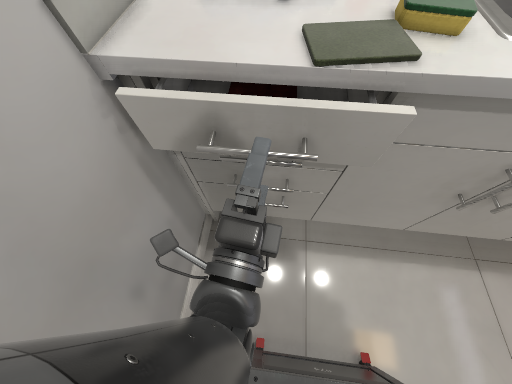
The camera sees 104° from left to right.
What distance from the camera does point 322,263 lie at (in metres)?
0.967

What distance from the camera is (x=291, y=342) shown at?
0.827 metres

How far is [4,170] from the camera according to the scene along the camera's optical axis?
227 millimetres

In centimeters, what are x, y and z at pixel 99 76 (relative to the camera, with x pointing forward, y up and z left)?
(33.1, 18.9, 25.6)

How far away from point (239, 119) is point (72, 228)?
12.25 inches

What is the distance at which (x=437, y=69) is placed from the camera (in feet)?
0.897

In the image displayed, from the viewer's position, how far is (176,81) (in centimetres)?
41.0

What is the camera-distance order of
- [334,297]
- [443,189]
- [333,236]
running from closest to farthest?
[443,189], [334,297], [333,236]

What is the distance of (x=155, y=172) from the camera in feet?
1.723

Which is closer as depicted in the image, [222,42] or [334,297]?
[222,42]

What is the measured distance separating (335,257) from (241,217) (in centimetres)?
91.2

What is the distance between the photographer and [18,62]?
230 mm

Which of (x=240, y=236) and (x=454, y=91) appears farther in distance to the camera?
(x=454, y=91)

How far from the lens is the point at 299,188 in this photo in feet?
2.176

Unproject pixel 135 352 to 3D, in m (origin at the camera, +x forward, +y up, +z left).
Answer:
(0.055, -0.044, 0.033)

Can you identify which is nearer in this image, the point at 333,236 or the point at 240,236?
the point at 240,236

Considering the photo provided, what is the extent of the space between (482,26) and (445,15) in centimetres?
9.1

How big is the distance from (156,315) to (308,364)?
1.715 ft

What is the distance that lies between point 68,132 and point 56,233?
0.147 metres

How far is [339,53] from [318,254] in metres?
0.885

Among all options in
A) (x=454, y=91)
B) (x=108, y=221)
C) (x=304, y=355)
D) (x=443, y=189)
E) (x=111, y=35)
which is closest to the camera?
(x=454, y=91)

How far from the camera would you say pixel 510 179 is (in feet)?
1.518

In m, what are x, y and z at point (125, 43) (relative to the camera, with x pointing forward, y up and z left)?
(0.313, 0.230, 0.202)
